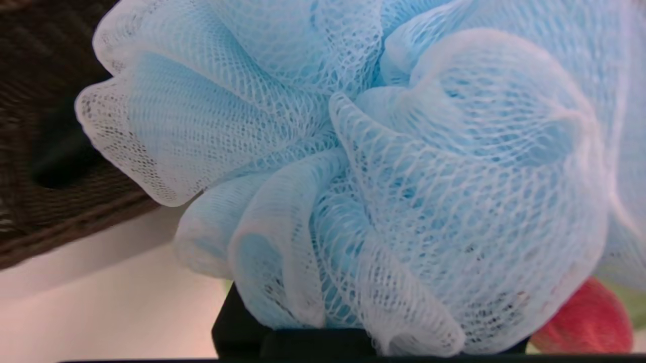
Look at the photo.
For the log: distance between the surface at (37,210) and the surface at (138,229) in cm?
9.6 cm
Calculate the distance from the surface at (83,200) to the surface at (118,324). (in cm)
12.8 cm
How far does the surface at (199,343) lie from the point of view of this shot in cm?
30.6 cm
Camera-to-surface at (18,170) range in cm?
32.2 cm
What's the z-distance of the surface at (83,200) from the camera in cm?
32.1 cm
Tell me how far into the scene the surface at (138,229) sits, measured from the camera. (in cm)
33.0 cm
